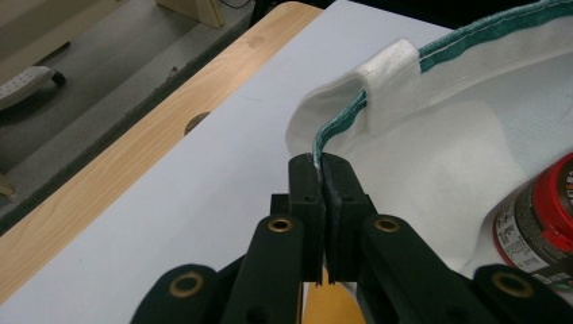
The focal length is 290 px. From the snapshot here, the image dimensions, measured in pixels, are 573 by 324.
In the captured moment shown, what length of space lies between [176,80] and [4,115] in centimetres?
88.7

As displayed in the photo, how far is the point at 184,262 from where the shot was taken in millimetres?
240

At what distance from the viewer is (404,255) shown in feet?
0.197

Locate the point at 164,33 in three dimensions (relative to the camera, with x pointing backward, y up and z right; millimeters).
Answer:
(-1548, 685, -653)

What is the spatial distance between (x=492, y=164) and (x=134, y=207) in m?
0.291

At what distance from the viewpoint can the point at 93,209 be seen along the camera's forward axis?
307 mm

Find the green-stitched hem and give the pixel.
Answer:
(338, 124)

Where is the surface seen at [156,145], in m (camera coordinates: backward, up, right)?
(-0.341, 0.020, -0.153)

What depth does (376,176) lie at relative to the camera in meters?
0.163

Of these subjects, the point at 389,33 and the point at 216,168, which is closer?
the point at 216,168

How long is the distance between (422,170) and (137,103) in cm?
138.1

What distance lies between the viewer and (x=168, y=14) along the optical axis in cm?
163.4

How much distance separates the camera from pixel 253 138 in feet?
0.965

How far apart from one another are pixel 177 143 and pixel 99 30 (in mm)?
1840

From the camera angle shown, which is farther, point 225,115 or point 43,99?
point 43,99

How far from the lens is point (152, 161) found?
328 millimetres

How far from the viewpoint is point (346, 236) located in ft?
0.259

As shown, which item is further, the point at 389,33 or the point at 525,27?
the point at 389,33
